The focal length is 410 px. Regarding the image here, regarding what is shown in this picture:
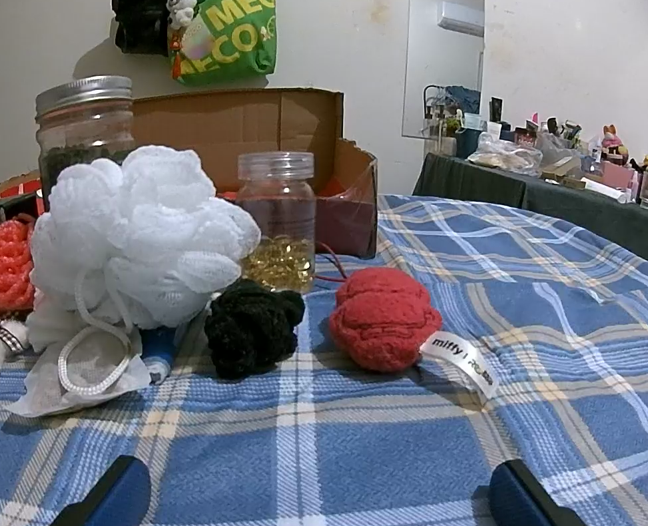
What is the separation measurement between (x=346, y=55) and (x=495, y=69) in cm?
55.0

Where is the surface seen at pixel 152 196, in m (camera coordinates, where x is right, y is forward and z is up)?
(-0.056, 0.127, 0.024)

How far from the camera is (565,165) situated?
1.001m

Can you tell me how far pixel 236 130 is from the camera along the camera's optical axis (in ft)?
1.618

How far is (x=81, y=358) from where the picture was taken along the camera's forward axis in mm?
129

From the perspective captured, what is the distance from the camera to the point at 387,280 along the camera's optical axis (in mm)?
173

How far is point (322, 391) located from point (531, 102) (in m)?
1.622

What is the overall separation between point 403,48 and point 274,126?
1038 mm

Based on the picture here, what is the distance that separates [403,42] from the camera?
4.178ft

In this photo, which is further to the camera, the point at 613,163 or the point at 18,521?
the point at 613,163

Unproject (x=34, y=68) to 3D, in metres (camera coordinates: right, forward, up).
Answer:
(-1.060, 1.135, 0.808)

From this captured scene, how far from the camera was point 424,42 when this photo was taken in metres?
1.278

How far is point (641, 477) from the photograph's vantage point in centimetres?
9.3

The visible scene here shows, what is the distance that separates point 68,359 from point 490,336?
0.182 metres

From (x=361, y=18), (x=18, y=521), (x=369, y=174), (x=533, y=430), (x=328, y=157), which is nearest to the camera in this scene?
(x=18, y=521)

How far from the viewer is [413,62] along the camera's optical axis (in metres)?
1.298

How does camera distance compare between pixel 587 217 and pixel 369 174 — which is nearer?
pixel 369 174

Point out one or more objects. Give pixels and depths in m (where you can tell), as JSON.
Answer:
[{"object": "black knitted scrunchie", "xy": [253, 328], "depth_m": 0.142}, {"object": "small clear jar", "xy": [280, 222]}, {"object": "open cardboard box", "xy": [253, 118], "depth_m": 0.491}]
